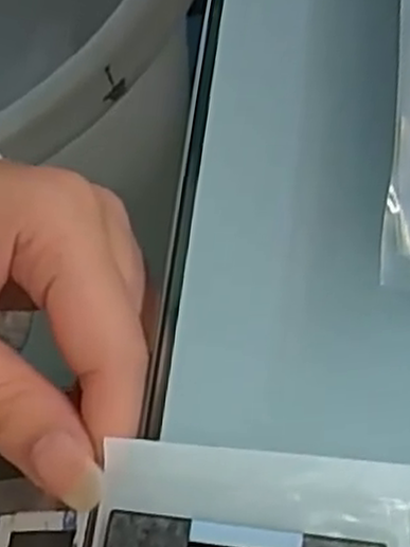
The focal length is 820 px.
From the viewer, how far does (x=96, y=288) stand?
0.633 ft

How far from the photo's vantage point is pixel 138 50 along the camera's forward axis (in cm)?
48.4

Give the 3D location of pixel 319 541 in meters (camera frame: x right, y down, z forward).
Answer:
(0.024, 0.057, 0.169)

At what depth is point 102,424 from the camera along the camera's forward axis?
0.19m

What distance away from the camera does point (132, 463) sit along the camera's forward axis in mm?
182

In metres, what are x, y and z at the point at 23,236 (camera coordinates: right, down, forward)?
(-0.041, -0.008, 0.193)

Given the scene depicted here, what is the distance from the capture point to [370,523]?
16.9 centimetres

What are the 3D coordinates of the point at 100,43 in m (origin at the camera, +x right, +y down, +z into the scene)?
(-0.058, -0.129, 0.480)

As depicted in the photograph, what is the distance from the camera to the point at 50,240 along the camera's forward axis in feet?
0.63

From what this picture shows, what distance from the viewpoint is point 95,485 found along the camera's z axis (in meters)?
0.18

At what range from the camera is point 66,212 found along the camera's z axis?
194mm

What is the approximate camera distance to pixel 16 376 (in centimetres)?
19.2
